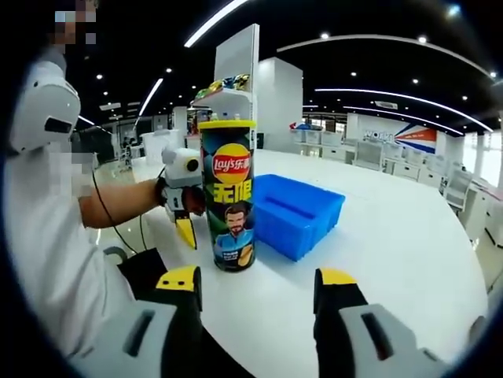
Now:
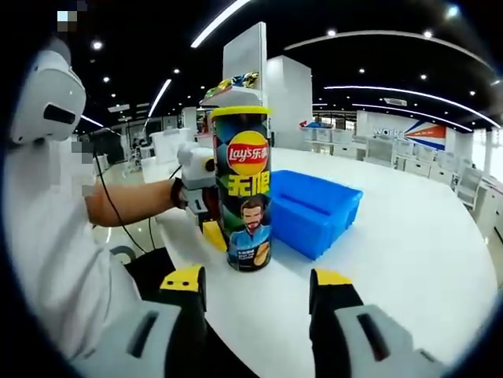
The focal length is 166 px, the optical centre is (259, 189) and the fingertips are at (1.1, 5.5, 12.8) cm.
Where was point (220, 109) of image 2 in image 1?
[206, 122]
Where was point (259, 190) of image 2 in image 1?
[242, 197]
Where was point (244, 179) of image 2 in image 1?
[227, 188]
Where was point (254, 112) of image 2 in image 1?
[238, 125]
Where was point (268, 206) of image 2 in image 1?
[250, 211]
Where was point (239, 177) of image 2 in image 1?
[223, 185]
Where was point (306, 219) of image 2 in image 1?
[288, 223]
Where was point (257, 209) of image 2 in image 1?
[240, 214]
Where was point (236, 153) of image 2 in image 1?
[221, 163]
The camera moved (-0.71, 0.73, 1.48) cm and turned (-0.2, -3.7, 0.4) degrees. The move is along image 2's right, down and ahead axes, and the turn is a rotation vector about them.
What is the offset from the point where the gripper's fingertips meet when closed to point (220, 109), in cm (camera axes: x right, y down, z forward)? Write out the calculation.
In image 1: (206, 122)
Lens distortion: too large to triangulate
Depth ≈ 14.0 cm
Right of the camera ≈ -3.7 cm
Down from the camera ≈ -7.5 cm
From the fingertips = (right, down, depth) - fingertips = (-3.7, -7.5, 14.0) - (1.1, 5.5, 12.8) = (-4.8, -13.0, 1.2) cm
Between the fingers? no
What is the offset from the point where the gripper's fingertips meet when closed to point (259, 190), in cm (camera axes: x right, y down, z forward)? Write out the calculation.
In image 1: (242, 197)
Lens distortion: small
Without the rotation = (242, 197) rotated by (0.2, 3.7, -0.4) degrees = (253, 196)
Parallax in x = 253 - 259 = -6 px, too small to triangulate
Depth ≈ 17.6 cm
Right of the camera = (x - centre x) · depth / focal length = (259 - 259) · 17.6 / 166 = 0.0 cm
Down from the camera = (y - centre y) · depth / focal length = (190 - 189) · 17.6 / 166 = 0.1 cm
From the fingertips = (right, down, depth) - fingertips = (0.0, 0.1, 17.6) - (1.1, 5.5, 12.8) = (-1.1, -5.4, 4.8) cm
Between the fingers? no
